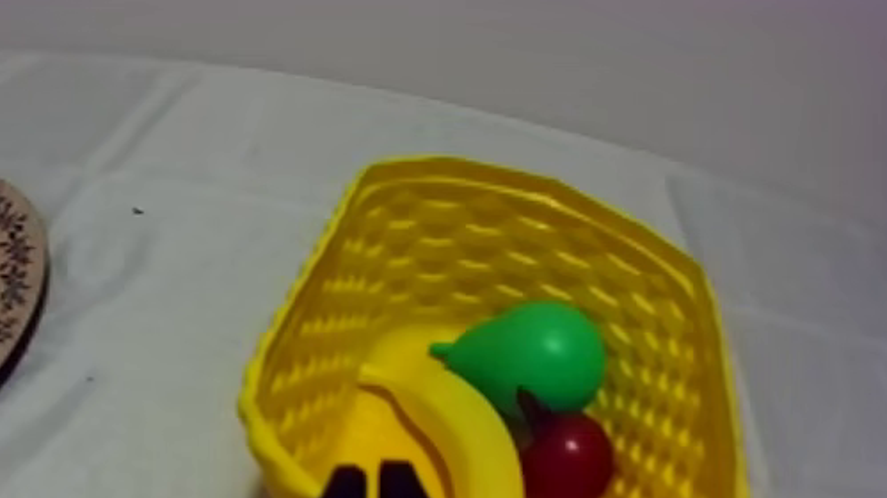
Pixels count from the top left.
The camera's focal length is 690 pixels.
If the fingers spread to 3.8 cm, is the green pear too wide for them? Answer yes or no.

Yes.

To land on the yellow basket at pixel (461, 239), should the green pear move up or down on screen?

up

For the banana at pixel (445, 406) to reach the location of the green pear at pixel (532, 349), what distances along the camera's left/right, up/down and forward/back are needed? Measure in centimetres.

right: 4 / up: 3 / back: 0

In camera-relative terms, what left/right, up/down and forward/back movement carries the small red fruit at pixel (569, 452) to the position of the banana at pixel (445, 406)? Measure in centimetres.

left: 6 / up: 2 / forward: 2

